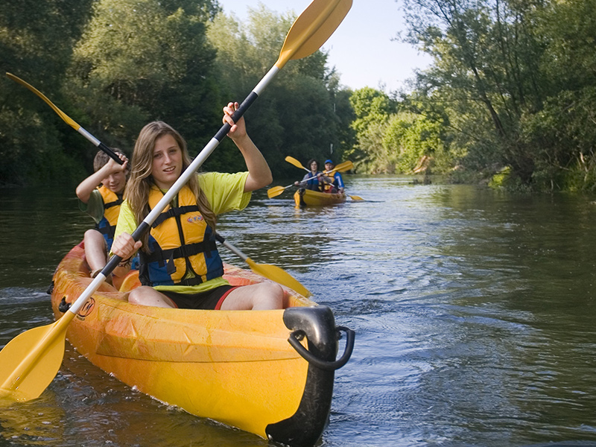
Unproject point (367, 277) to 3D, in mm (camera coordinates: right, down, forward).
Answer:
(566, 437, 7167)

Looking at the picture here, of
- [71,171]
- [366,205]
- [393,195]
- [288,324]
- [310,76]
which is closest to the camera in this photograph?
[288,324]

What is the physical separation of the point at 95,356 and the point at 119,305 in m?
0.44

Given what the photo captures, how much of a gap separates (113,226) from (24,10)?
31.1 feet

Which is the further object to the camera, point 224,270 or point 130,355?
point 224,270

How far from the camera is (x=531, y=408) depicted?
3.52 metres

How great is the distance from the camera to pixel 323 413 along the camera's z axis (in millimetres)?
2959

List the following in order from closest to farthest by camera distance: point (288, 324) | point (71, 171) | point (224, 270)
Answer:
point (288, 324), point (224, 270), point (71, 171)

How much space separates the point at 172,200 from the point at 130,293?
472 mm

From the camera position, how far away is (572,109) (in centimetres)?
1769

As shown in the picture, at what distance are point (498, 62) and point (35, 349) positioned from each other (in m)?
17.1

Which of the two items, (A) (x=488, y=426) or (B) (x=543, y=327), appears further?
(B) (x=543, y=327)

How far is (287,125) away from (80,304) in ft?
114

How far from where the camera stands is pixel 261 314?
3112 mm

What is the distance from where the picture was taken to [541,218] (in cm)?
1263

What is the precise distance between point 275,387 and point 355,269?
465 centimetres

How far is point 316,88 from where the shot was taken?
39.1 m

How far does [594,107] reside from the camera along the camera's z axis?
1745 cm

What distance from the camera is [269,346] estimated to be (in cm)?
304

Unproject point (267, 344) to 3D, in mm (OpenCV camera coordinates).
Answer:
(-106, 419, 3049)

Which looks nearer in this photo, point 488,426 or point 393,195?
point 488,426

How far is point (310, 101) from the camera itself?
39.0 meters

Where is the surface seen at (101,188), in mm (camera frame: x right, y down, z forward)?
(-1313, -237, 5755)
